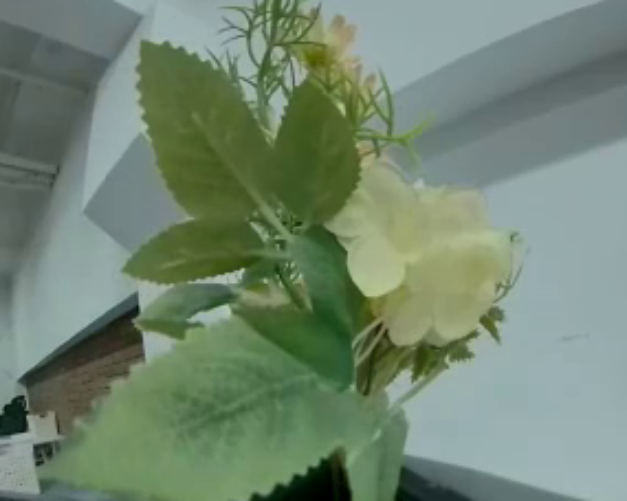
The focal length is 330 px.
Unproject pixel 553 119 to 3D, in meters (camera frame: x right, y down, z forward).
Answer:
(0.255, -0.151, 0.301)

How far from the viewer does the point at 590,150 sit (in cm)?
27.1

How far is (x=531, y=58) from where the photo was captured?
1.033 ft

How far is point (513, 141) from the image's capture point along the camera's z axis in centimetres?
33.5

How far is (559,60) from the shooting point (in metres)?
0.293

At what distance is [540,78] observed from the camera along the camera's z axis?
0.314m

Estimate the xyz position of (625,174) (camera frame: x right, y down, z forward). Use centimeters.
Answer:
(30.0, -8.5, 24.3)

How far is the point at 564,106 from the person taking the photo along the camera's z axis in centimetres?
29.2

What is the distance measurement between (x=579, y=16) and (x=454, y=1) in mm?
161

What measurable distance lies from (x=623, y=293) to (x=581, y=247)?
0.205 feet

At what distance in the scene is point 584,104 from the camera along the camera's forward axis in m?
0.275

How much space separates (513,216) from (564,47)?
208 mm

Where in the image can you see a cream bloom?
[421, 255]

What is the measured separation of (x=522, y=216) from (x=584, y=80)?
170mm

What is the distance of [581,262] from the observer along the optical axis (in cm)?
27.2
